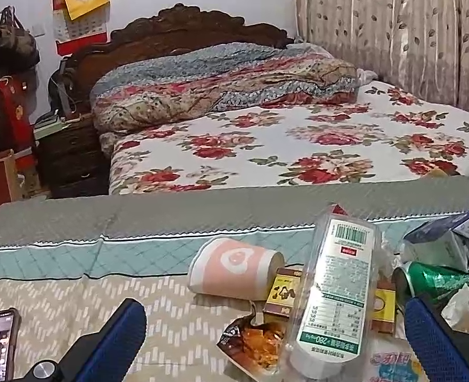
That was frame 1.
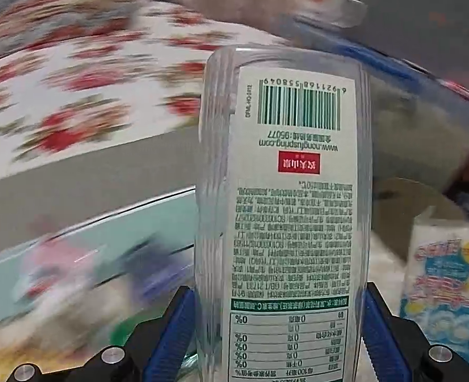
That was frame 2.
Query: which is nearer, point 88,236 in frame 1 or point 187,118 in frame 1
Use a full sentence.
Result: When point 88,236 in frame 1 and point 187,118 in frame 1 are compared by distance to the camera, the closer is point 88,236 in frame 1.
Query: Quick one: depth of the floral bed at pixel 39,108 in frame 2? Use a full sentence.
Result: The range from the camera to the floral bed at pixel 39,108 in frame 2 is 0.68 m.
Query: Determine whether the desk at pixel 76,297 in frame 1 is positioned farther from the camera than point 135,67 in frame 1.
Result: No
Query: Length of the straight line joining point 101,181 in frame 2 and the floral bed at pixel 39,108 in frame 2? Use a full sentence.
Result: The segment joining point 101,181 in frame 2 and the floral bed at pixel 39,108 in frame 2 has a length of 0.45 m.
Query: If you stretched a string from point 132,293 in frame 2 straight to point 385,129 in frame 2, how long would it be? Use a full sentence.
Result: The distance separating point 132,293 in frame 2 and point 385,129 in frame 2 is roughly 0.49 m.
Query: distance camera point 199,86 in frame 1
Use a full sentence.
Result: The z-distance from the camera to point 199,86 in frame 1 is 1.61 m.
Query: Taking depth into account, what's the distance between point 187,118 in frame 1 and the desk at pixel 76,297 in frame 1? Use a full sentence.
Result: The distance separating point 187,118 in frame 1 and the desk at pixel 76,297 in frame 1 is roughly 1.15 m.
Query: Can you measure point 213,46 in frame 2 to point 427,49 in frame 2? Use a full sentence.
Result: Measured in 3D, the distance from point 213,46 in frame 2 to point 427,49 in frame 2 is 0.84 m.
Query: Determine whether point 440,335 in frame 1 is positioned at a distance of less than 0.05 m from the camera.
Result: No
